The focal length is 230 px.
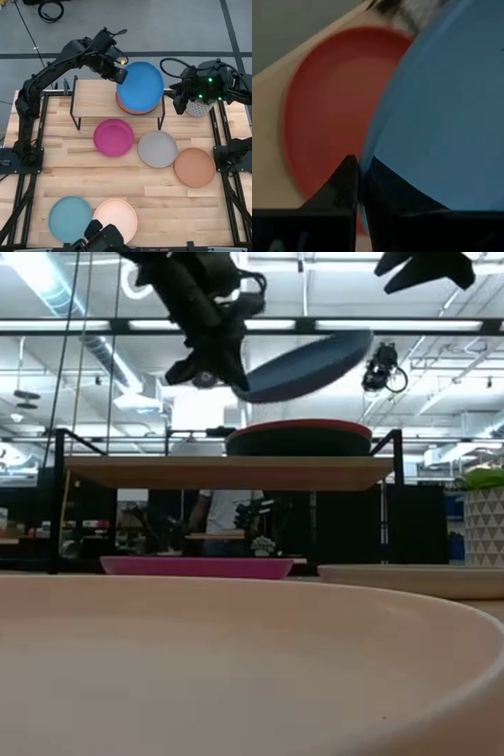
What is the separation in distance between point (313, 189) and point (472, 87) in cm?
15.6

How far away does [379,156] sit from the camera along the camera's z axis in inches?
4.40

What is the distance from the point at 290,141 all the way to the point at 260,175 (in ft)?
0.131

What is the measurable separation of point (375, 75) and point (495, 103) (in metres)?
0.131

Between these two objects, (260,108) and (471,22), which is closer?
(471,22)

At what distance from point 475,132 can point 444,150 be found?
2.5cm

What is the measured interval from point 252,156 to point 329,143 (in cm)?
7.2

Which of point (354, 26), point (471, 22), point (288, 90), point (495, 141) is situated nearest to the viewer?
point (471, 22)

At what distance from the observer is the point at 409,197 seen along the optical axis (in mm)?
68

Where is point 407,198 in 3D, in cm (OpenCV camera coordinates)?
(0.8, 2.1, 6.7)

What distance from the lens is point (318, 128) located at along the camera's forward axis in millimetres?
217

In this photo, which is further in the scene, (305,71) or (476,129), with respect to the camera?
(305,71)

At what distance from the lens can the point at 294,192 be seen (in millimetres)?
198

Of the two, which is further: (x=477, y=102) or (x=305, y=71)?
(x=305, y=71)

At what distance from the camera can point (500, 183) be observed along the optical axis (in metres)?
0.188

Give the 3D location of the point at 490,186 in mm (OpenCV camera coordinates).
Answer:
(83, 46, 184)

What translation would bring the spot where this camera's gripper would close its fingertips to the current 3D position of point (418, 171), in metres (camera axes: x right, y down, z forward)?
(0.030, 0.006, 0.025)

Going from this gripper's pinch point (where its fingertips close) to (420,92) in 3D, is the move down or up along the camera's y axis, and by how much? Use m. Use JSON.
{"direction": "up", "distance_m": 0.036}

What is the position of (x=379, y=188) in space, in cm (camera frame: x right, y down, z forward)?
(0.0, 2.0, 7.4)

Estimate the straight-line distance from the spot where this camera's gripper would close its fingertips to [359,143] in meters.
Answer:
0.125

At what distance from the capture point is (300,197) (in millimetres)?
200

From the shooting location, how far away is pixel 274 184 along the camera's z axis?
0.190 metres

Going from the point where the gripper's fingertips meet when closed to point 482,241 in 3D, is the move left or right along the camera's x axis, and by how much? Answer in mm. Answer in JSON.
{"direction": "right", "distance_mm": 24}

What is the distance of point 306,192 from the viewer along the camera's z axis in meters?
0.201

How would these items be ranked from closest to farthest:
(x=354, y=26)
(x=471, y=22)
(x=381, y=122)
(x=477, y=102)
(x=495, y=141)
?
(x=381, y=122) < (x=471, y=22) < (x=477, y=102) < (x=495, y=141) < (x=354, y=26)

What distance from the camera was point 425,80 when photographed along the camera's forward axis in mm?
109

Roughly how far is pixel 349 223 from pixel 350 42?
0.221 metres
